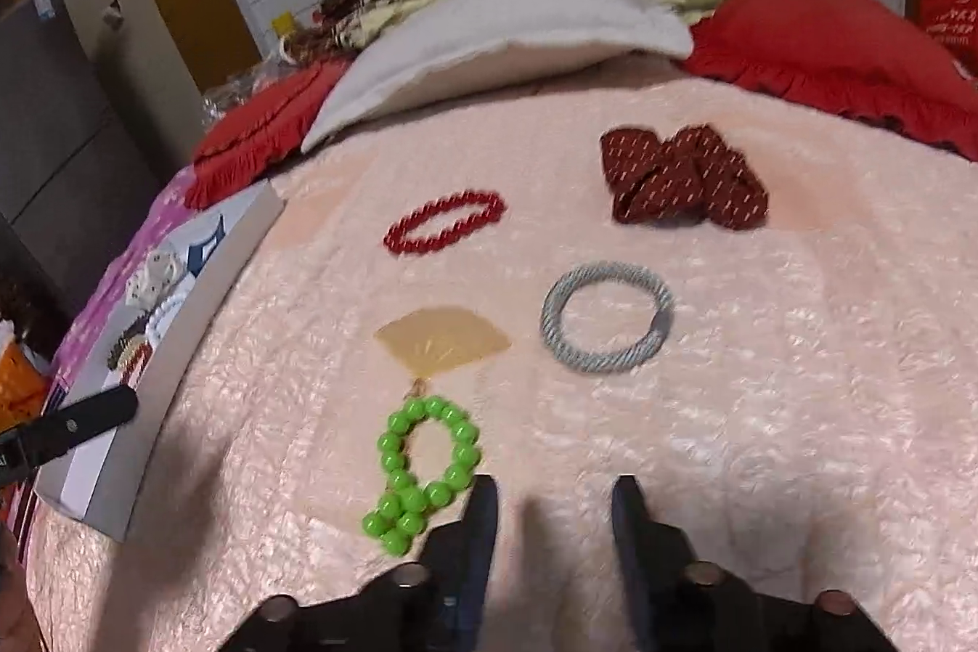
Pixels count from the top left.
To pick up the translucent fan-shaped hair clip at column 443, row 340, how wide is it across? around 5 centimetres
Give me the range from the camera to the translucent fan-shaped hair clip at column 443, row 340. around 20 centimetres
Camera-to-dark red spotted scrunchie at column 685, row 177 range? around 20 centimetres
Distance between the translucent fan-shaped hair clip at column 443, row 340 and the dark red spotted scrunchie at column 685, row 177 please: around 14 centimetres
